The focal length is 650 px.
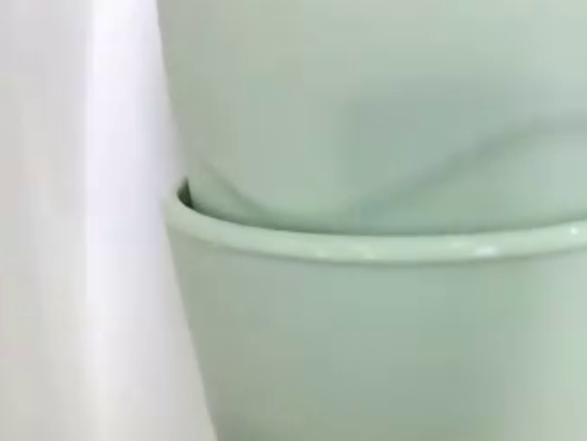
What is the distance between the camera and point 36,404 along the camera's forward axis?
0.355 metres

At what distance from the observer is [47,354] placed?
35.9 centimetres

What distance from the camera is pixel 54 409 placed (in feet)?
1.169

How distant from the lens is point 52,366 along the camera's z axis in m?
0.359
